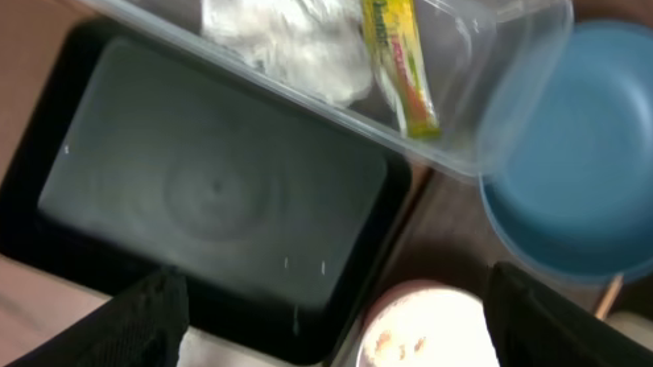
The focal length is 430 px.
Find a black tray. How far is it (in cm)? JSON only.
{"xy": [145, 111], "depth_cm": 34.2}
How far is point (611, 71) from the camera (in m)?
0.362
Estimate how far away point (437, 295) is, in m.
0.330
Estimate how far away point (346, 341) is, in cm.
36.9
